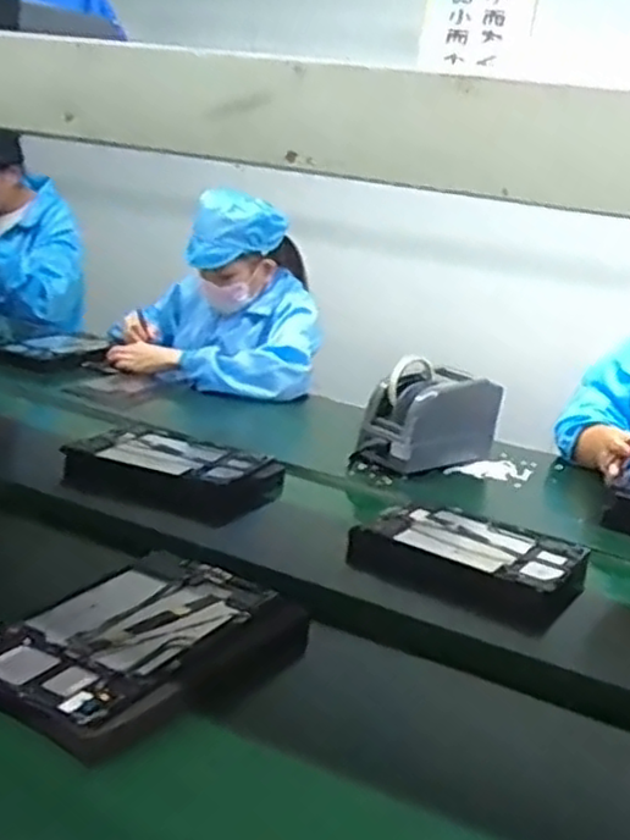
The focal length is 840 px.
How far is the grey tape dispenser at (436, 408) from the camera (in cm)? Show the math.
Edges: (367, 402), (493, 443)
True size ~ 21.1 cm
Apparent size = sqrt((493 - 367)**2 + (443 - 402)**2) = 133 px
Distance = focal length * true size / apparent size = 840 * 21.1 / 133 = 133.3 cm
